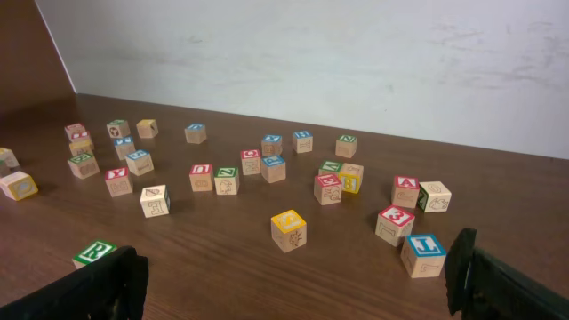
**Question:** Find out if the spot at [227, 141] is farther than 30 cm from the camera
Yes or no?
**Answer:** Yes.

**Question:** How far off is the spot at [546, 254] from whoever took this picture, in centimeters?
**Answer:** Around 31.5 cm.

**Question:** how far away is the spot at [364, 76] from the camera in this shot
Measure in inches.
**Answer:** Around 22.4 in.

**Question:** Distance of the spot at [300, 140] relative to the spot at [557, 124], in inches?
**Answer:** Around 17.1 in.

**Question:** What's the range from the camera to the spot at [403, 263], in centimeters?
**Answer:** Around 30.9 cm.

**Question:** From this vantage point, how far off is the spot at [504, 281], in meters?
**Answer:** Around 0.069 m.

